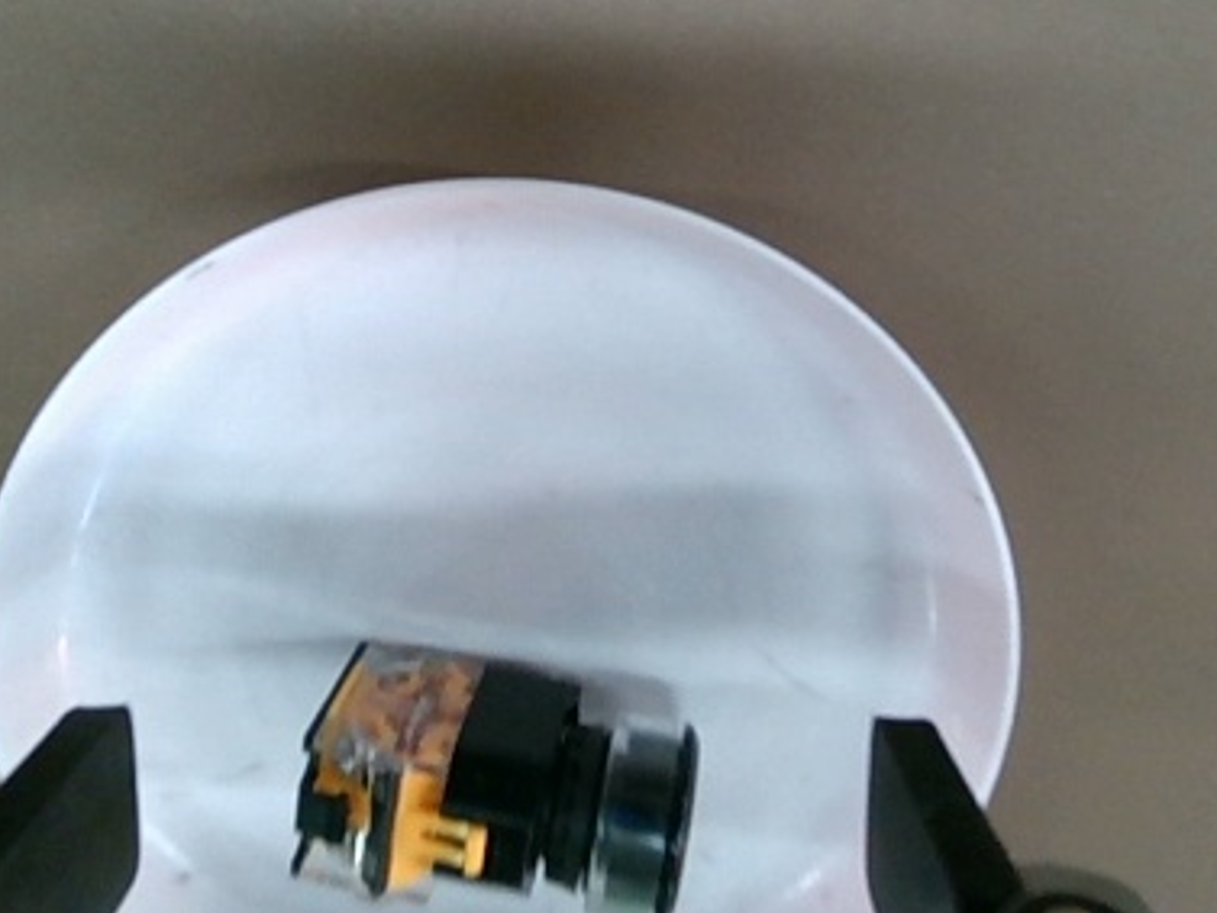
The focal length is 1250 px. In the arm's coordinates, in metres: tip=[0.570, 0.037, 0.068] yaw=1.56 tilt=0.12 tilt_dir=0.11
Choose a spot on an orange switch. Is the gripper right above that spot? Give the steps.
Orange switch: at (495, 782)
Going straight down, the gripper lands at: (527, 521)
Error right in the picture ≈ -0.005 m
Error up in the picture ≈ -0.032 m
Picture right, in the arm's axes = (cos(yaw), sin(yaw)) = (cos(1.56), sin(1.56)) = (0.011, 1.000)
Picture up, in the arm's axes = (-sin(yaw), cos(yaw)) = (-1.000, 0.011)
Move = error right × picture right + error up × picture up = -0.005 × (0.011, 1.000) + (-0.032) × (-1.000, 0.011) = (0.032, -0.005) m
Target = tip + move = (0.570, 0.037) + (0.032, -0.005) = (0.602, 0.032) m
Length of the move = √(0.032² + (-0.005)²) = 0.032 m
Lined up (within 0.02 m)? 0.032 ≥ 0.02, so no
